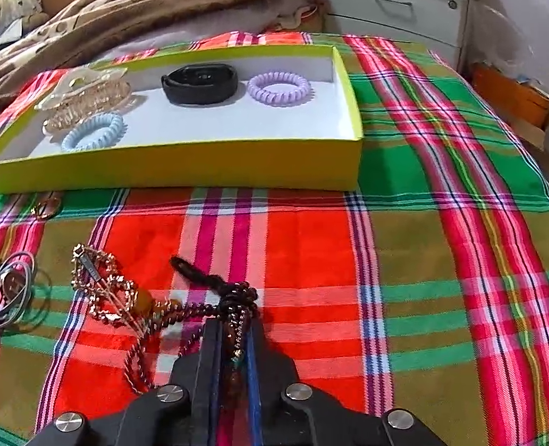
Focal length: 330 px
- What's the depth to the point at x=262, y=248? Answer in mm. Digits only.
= 155
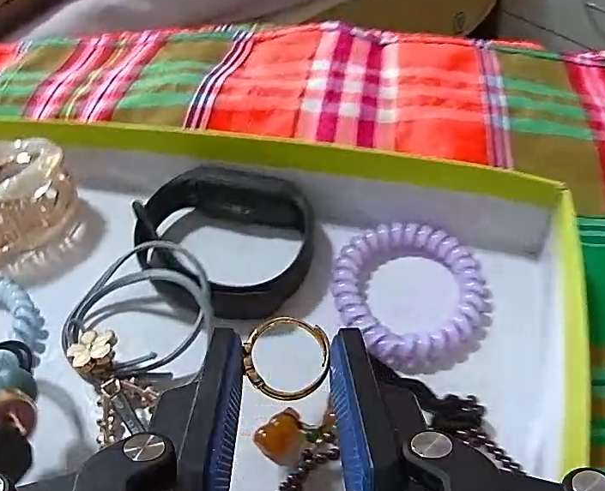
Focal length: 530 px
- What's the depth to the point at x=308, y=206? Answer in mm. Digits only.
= 184
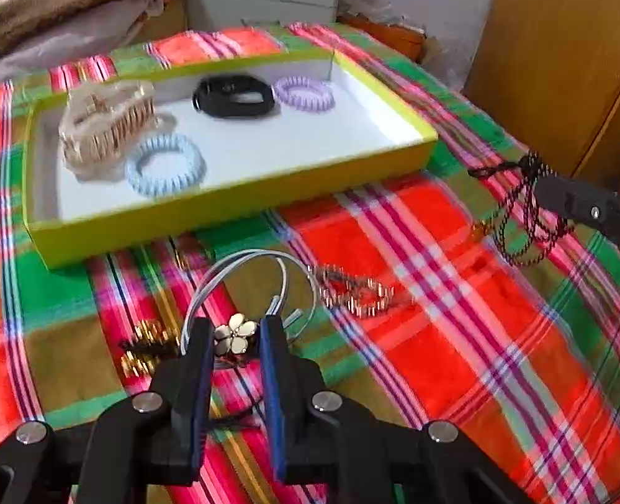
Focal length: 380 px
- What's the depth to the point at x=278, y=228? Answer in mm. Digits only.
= 228
